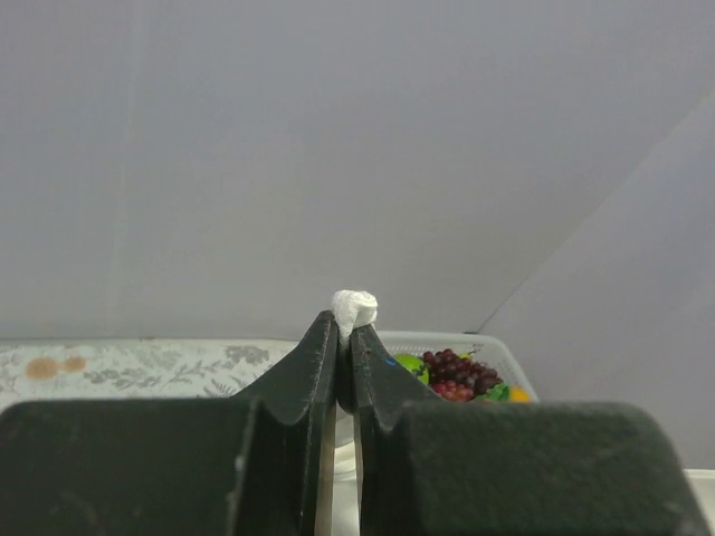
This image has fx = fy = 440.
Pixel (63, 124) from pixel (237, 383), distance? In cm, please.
Roughly 46.0 cm in a straight line.
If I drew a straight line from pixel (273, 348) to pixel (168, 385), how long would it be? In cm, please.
roughly 19.9 cm
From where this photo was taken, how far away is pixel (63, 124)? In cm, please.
46.9 cm.
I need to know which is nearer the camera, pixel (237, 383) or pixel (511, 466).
Pixel (511, 466) is closest.
